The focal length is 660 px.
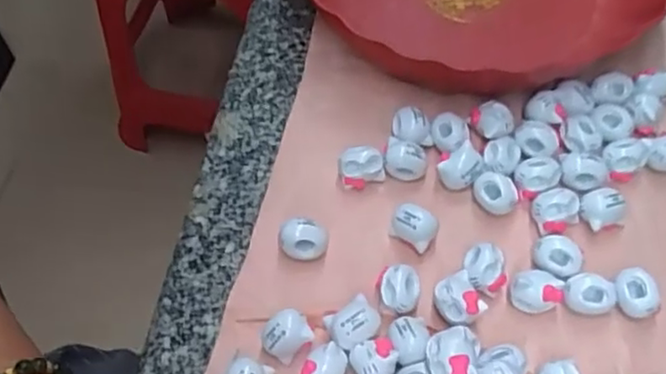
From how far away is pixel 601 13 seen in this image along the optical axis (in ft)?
1.52

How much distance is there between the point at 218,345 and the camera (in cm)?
33.1

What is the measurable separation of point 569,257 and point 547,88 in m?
0.12

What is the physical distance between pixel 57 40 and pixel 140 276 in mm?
515

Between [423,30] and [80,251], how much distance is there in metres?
1.20

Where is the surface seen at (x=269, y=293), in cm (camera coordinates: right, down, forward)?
(-3.4, 5.7, 34.6)

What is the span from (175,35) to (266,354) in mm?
1332

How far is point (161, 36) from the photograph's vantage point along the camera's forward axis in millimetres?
1572

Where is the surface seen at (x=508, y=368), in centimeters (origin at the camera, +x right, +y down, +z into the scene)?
(7.8, 8.2, 29.2)

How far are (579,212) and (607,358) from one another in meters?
0.08

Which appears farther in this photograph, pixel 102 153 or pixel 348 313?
pixel 102 153

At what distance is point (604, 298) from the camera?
332 millimetres

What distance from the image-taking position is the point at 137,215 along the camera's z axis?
1386mm

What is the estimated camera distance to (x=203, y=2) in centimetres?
142.4

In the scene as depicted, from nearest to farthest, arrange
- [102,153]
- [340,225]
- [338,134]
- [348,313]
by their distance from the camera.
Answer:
[348,313]
[340,225]
[338,134]
[102,153]

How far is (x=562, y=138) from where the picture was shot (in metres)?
0.39

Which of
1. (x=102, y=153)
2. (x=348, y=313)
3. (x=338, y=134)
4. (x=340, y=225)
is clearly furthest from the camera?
(x=102, y=153)

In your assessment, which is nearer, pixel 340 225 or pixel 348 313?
pixel 348 313

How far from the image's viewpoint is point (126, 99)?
4.160 ft

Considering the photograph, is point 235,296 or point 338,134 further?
point 338,134

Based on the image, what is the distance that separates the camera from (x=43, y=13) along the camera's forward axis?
4.111ft

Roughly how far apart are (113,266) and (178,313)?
117.4cm

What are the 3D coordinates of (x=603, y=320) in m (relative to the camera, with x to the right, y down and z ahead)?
(0.140, 0.070, 0.340)
